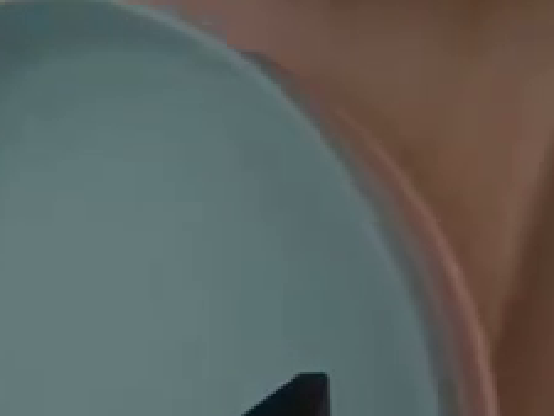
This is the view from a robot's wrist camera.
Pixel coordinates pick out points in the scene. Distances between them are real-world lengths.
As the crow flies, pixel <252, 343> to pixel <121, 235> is four centimetres.
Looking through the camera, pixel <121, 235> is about nineteen centimetres away.
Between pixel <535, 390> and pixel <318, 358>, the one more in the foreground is pixel <318, 358>.
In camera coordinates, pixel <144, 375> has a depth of nineteen centimetres.
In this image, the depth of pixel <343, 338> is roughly sixteen centimetres.
